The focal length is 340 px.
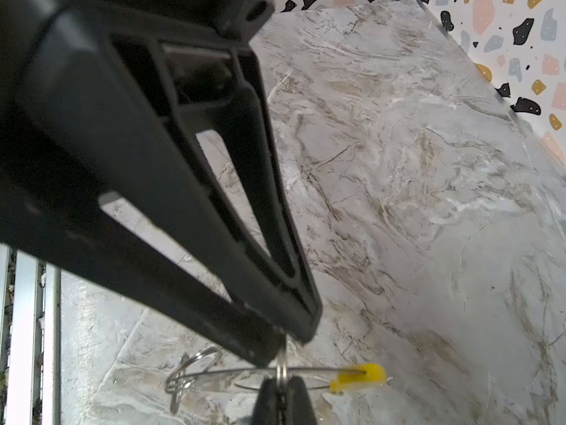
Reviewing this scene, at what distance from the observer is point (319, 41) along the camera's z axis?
0.633m

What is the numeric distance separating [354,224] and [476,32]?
49.0cm

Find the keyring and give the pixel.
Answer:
(235, 376)

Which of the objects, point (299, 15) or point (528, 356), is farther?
point (299, 15)

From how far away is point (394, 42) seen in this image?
2.151 feet

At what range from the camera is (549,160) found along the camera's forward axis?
55.1cm

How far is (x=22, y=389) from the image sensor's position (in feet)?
1.072

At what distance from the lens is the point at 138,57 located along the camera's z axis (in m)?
0.064

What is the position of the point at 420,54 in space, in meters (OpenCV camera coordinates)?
(0.266, -0.287, 0.648)

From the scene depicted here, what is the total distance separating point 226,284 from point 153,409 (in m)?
0.314

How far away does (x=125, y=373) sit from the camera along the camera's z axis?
341mm

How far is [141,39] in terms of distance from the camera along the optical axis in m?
0.063

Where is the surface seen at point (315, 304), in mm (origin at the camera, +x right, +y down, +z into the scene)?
(10, 25, 102)

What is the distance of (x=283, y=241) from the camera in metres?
0.101

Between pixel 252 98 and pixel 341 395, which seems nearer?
pixel 252 98

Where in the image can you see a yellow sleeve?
(359, 377)

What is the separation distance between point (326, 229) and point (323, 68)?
0.988ft

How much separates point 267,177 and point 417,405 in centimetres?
34.7
